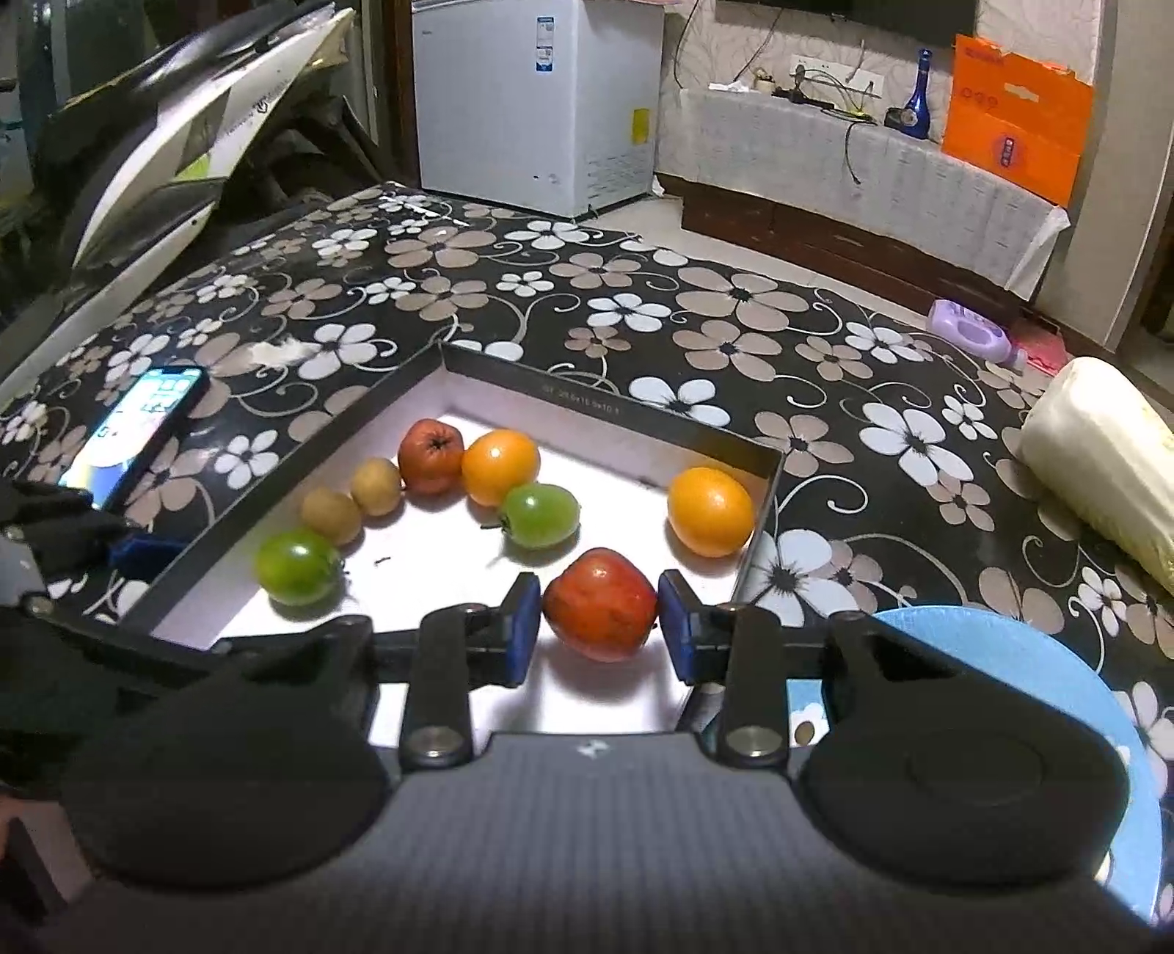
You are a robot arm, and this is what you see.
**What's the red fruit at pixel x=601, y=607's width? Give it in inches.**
Somewhere near 1.1 in.

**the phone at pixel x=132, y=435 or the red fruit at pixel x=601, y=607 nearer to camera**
The red fruit is in front.

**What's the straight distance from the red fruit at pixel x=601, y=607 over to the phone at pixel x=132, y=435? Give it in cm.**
The distance is about 31.9 cm.

